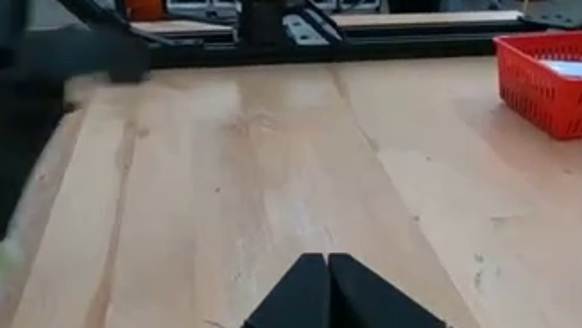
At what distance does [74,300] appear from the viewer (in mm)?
305

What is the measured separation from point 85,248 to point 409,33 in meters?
0.472

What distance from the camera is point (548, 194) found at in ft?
1.328

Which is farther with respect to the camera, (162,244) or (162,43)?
(162,43)

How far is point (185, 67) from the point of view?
0.624m

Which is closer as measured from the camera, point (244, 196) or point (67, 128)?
point (244, 196)

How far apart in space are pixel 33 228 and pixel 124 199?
0.061 meters

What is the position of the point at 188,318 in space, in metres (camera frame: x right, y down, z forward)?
(-0.052, 0.079, 0.294)

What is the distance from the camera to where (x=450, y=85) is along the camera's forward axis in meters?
0.586

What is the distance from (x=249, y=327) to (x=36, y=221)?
336mm

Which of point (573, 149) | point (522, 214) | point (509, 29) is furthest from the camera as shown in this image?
point (509, 29)

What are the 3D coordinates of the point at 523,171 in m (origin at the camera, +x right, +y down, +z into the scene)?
(0.170, 0.006, 0.433)

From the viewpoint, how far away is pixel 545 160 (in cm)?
44.7

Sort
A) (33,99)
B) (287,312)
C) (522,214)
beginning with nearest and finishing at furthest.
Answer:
(287,312) → (33,99) → (522,214)

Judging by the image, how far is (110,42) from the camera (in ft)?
0.829

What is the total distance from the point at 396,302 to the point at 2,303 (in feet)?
0.920

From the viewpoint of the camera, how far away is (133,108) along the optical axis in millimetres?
533

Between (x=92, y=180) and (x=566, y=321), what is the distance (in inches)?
12.42

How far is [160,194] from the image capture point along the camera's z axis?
400 mm

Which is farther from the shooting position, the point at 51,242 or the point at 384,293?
the point at 51,242

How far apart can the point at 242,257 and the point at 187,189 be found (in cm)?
8.9

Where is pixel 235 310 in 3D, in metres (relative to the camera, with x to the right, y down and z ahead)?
(-0.029, 0.076, 0.300)

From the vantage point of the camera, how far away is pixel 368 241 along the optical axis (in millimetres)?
356
